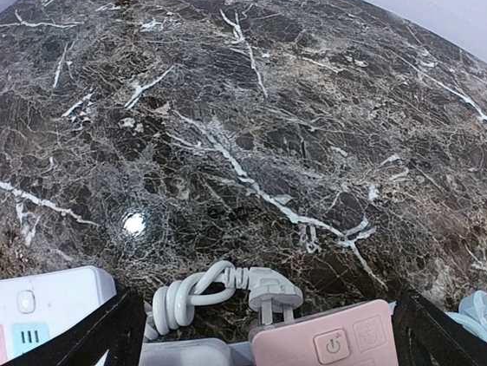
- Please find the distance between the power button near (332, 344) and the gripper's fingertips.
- ~3.0 cm
